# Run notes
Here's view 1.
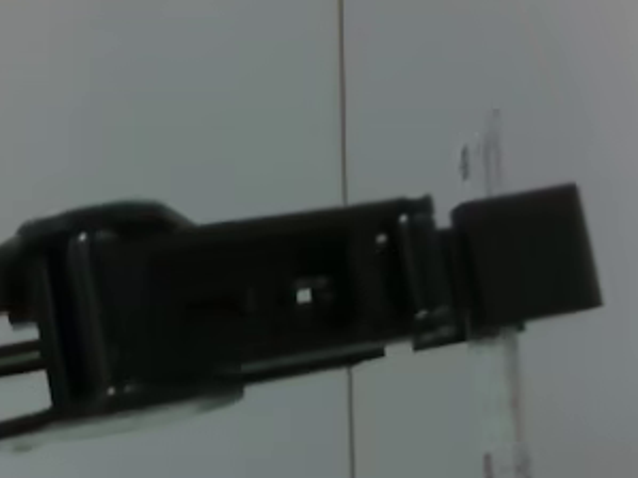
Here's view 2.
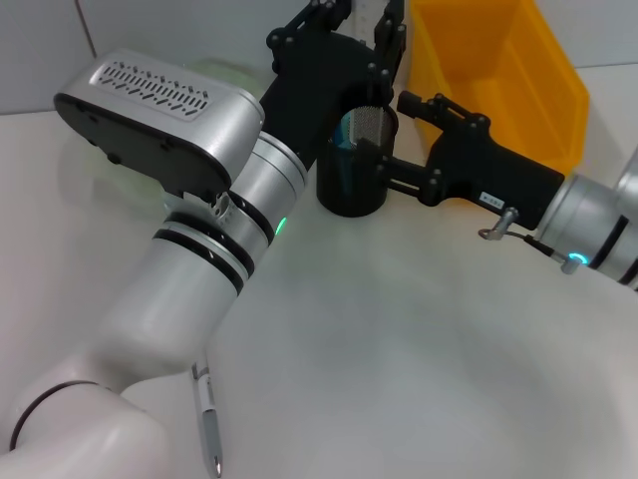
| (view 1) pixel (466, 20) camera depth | 52.7 cm. |
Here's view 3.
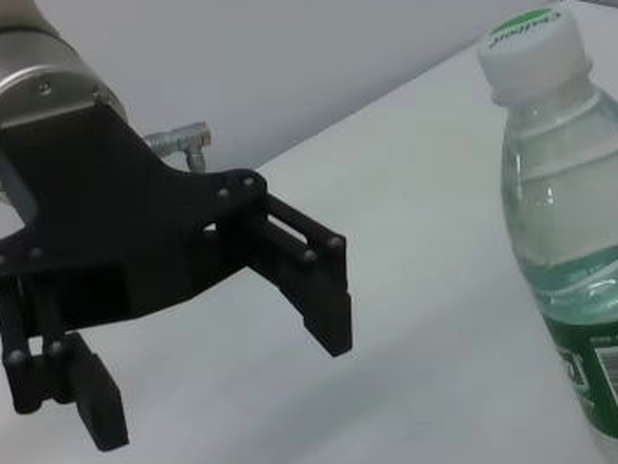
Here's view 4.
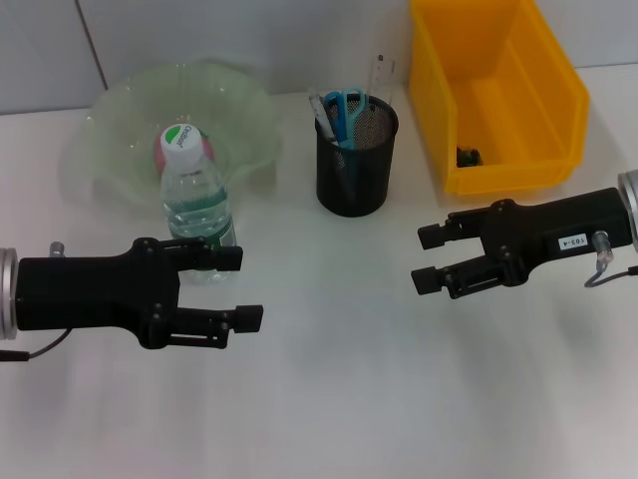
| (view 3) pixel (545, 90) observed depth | 32.3 cm. |
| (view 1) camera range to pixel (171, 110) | 66.5 cm. |
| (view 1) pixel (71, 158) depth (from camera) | 73.1 cm. |
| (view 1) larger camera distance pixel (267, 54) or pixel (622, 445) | Pixel (267, 54). |
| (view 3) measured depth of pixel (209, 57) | 86.1 cm. |
